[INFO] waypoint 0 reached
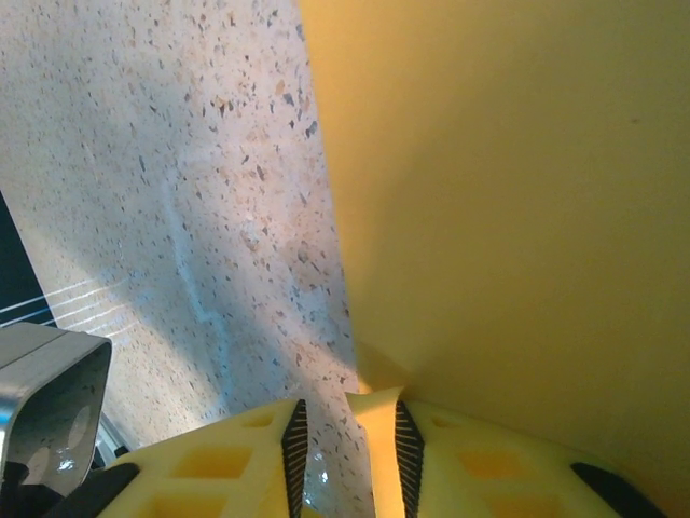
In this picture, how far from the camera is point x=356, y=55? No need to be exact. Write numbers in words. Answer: Seven centimetres.
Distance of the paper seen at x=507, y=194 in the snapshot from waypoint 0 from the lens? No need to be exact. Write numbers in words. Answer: Six centimetres.
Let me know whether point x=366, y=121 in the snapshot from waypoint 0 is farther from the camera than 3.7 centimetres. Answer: Yes.
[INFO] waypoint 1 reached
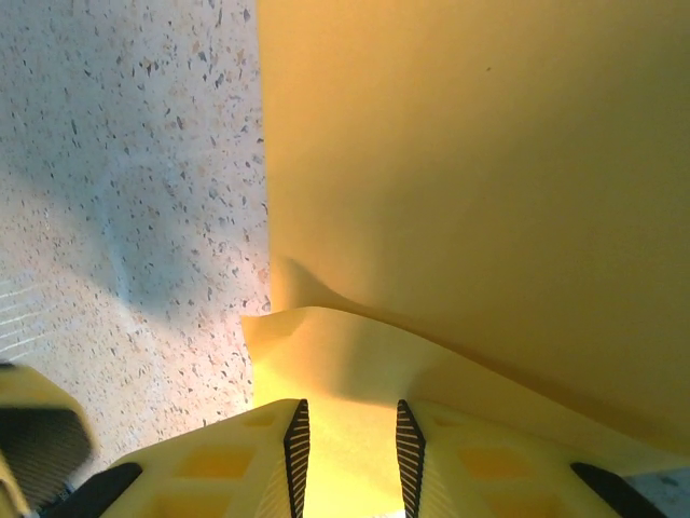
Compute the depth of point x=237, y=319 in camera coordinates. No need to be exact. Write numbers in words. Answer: Thirteen centimetres.
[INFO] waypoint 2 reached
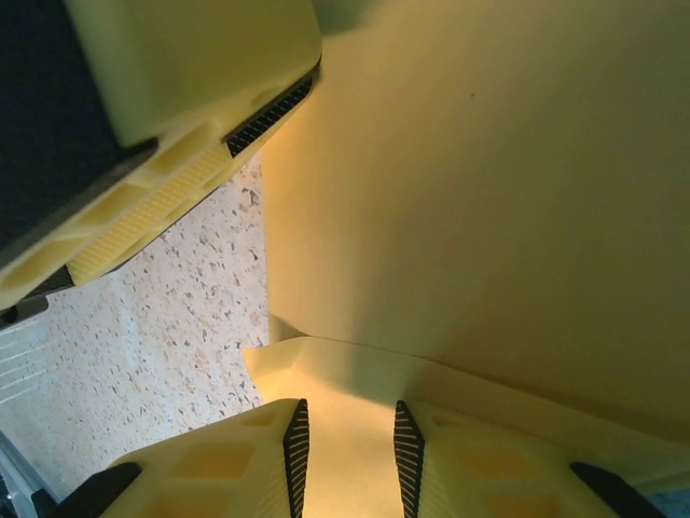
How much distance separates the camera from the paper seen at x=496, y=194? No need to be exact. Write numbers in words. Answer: Seven centimetres.
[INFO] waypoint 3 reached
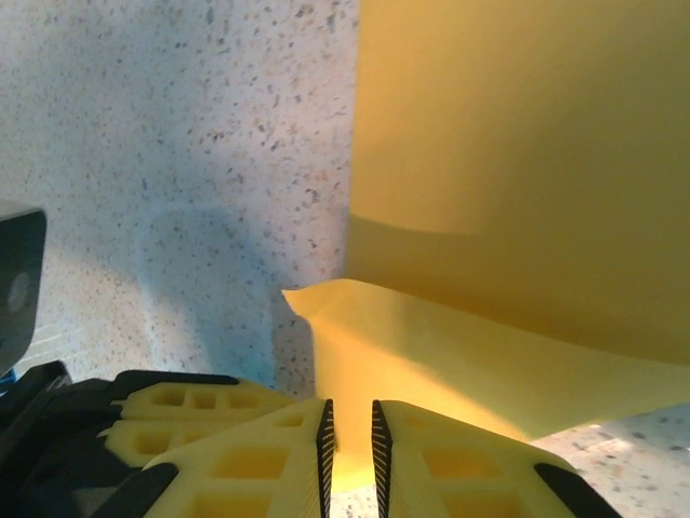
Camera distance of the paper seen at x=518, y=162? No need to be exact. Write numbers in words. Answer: Nine centimetres.
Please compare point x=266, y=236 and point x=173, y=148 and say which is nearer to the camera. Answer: Point x=266, y=236.
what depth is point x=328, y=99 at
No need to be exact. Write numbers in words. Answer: Twelve centimetres.
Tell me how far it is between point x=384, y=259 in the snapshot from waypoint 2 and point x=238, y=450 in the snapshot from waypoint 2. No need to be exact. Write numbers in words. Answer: Four centimetres.
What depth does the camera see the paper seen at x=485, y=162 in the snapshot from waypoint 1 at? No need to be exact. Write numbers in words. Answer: Seven centimetres.
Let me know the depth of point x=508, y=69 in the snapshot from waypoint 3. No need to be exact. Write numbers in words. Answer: Nine centimetres.
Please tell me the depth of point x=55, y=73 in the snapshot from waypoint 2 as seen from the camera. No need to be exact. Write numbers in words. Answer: Four centimetres.
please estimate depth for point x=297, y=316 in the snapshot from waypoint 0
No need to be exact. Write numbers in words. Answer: Eleven centimetres.
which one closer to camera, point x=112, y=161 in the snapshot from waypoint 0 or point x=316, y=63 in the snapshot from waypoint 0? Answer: Point x=316, y=63 in the snapshot from waypoint 0.
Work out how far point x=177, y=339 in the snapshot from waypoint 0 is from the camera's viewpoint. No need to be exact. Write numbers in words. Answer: Nineteen centimetres.
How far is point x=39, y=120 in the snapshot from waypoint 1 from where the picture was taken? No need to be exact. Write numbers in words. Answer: Eighteen centimetres.
